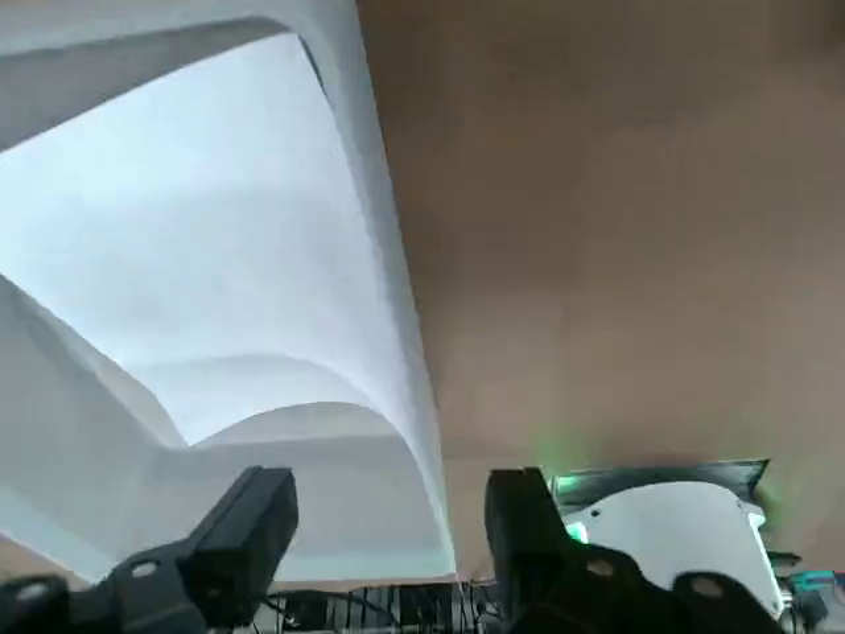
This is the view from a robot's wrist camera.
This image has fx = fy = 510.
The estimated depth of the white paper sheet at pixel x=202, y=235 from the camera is 26 cm.
